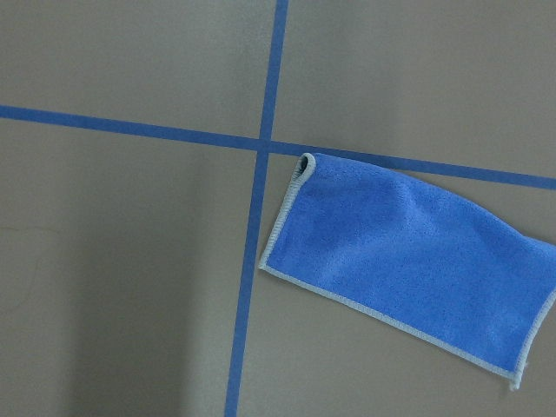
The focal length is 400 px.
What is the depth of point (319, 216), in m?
0.337
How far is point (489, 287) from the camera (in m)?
0.347
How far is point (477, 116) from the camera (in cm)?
35.0
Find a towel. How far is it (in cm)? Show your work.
Location: (383, 242)
Edges: (385, 321), (447, 191)
Apparent span = √((447 − 385)² + (321 − 191)²) = 144 px
Actual span ≈ 12.2 cm
Depth = focal length × actual span / apparent span = 400 × 12.2 / 144 = 33.9 cm
